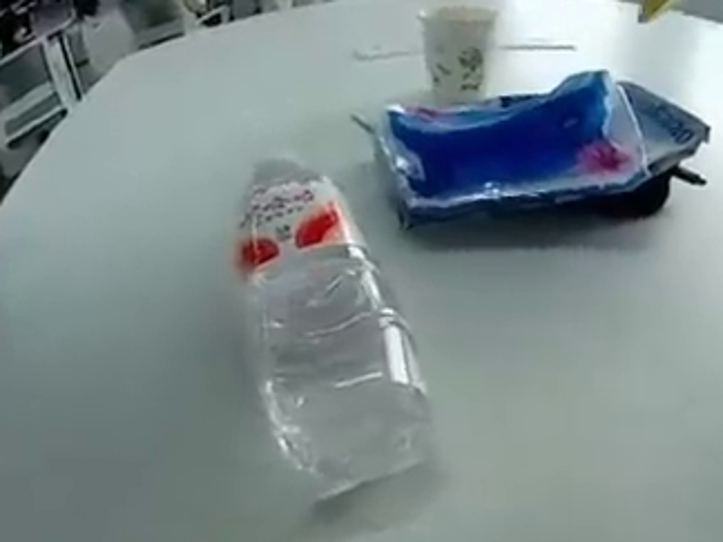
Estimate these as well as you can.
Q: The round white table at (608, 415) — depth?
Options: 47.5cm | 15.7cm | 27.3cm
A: 15.7cm
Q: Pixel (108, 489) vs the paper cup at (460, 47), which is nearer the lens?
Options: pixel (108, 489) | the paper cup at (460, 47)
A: pixel (108, 489)
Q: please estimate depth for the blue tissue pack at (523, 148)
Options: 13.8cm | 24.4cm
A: 24.4cm
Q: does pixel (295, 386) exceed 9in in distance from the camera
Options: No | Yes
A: No
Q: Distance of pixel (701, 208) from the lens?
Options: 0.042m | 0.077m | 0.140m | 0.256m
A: 0.256m
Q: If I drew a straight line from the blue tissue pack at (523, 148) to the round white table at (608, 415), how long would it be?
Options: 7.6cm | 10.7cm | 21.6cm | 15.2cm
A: 15.2cm
